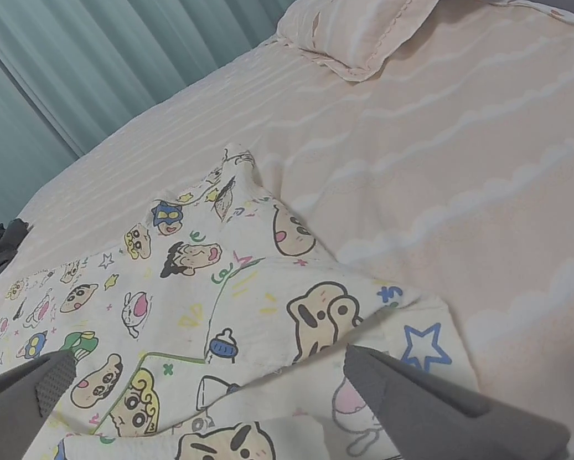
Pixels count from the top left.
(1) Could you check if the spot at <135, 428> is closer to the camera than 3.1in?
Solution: No
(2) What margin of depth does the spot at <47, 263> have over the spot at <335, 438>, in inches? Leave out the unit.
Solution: 11.2
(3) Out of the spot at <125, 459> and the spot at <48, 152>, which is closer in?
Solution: spot at <125, 459>
